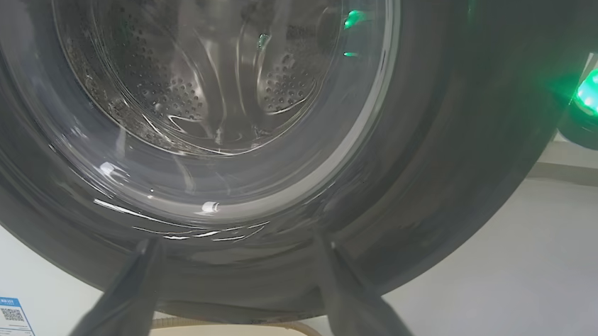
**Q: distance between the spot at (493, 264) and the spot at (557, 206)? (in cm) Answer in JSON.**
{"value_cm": 51.5}

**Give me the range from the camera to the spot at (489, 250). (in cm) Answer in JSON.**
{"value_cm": 92.4}

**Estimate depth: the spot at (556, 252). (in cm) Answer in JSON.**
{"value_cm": 97.0}

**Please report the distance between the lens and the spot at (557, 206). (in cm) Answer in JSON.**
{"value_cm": 121.5}

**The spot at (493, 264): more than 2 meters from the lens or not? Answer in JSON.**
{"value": false}

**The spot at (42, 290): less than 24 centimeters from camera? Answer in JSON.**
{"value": false}

